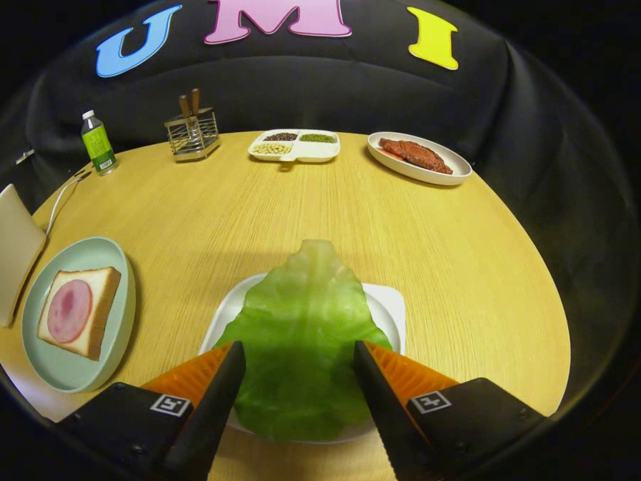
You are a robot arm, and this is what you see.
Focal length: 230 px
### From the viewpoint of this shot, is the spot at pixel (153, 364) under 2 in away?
No.

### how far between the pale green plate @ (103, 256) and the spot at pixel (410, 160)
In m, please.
About 0.481 m apart.

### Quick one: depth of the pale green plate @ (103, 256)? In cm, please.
About 17.8 cm.

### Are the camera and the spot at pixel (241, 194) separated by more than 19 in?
No.

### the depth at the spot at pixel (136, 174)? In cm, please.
It's about 36.2 cm away.

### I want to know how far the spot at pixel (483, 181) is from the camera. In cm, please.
Estimated at 38.8 cm.

